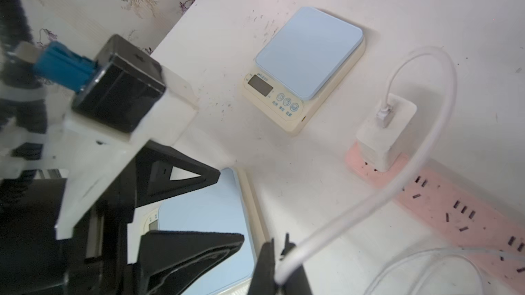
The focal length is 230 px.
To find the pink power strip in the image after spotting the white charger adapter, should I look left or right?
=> Right
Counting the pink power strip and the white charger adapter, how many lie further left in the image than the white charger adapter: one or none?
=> None
